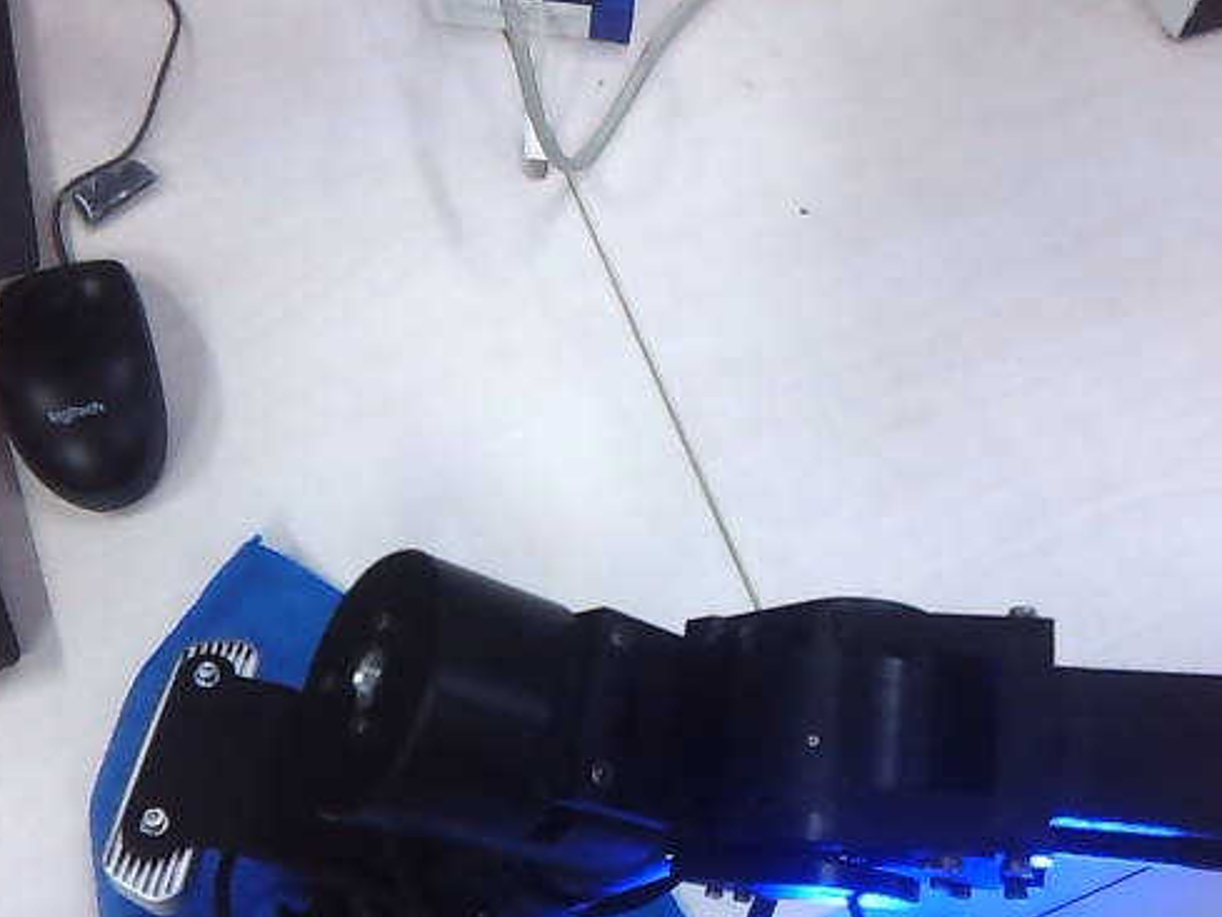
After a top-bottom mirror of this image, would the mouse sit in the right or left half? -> left
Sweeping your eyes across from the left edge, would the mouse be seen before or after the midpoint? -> before
